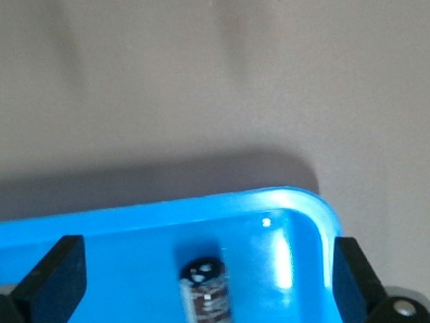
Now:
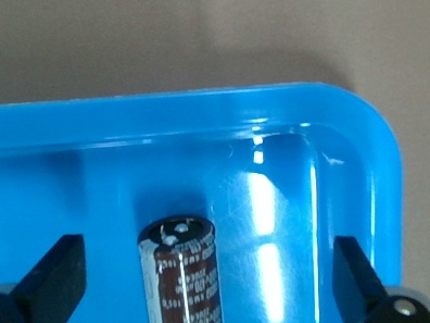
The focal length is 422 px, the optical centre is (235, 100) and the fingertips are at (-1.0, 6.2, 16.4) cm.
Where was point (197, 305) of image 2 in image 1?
[217, 317]
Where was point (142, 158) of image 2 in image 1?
[179, 229]
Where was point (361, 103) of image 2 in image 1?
[313, 197]
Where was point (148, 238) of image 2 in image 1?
[184, 277]
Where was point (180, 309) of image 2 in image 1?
[206, 320]
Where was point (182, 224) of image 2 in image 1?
[205, 265]
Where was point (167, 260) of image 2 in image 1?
[198, 292]
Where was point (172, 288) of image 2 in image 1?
[201, 308]
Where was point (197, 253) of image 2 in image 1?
[215, 287]
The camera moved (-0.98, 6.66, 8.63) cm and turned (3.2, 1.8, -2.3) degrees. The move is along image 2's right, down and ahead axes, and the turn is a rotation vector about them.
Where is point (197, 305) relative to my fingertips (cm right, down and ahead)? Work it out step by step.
Match in image 1: (217, 317)
Lens distortion: small
With the camera's turn undone = (217, 317) rotated by (-3.2, -1.8, 2.3) degrees = (193, 347)
Shift in y = 347 - 305 = 42 px
Pixels from centre = 347 - 100 = 247 px
Depth = (focal length * move down - pixels from centre * move ahead) / shift = (422 * 6.66 - 247 * 8.63) / 42 = (2810.52 - 2131.61) / 42 = 678.91 / 42 = 16.2 cm
Right of the camera = (x - centre x) * depth / focal length = (197 - 235) * 16.2 / 422 = -1.5 cm
Down from the camera = (y - centre y) * depth / focal length = (305 - 100) * 16.2 / 422 = 7.9 cm
From the fingertips = (right, down, depth) - fingertips = (-1.5, 7.9, 16.2) - (-1.0, 6.2, 16.4) = (-0.5, 1.7, -0.2) cm
Between the fingers? maybe
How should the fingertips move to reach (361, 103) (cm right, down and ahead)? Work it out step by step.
Match in image 1: (313, 197)
Lens distortion: small
With the camera's turn undone = (313, 197) rotated by (-3.2, -1.8, 2.3) degrees = (296, 224)
Shift in y = 224 - 103 = 121 px
Pixels from centre = 224 - 100 = 124 px
Depth = (focal length * move down - pixels from centre * move ahead) / shift = (422 * 6.66 - 124 * 8.63) / 121 = (2810.52 - 1070.12) / 121 = 1740.4 / 121 = 14.4 cm
Right of the camera = (x - centre x) * depth / focal length = (361 - 235) * 14.4 / 422 = 4.3 cm
Down from the camera = (y - centre y) * depth / focal length = (103 - 100) * 14.4 / 422 = 0.1 cm
From the fingertips = (right, down, depth) - fingertips = (4.3, 0.1, 14.4) - (-1.0, 6.2, 16.4) = (5.3, -6.1, -2.0) cm
Between the fingers? no
